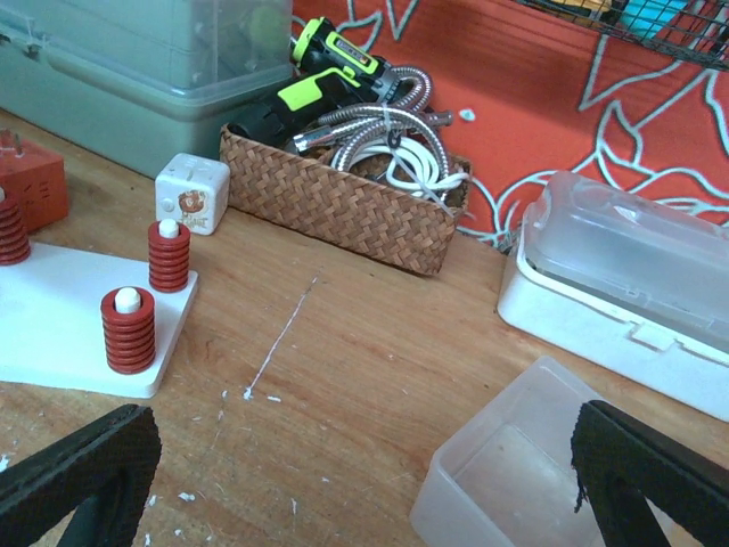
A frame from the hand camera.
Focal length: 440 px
Horizontally, the white power supply is offset from the gripper to the left.
From where the picture was taken, the white power supply is about 40.8 cm away.
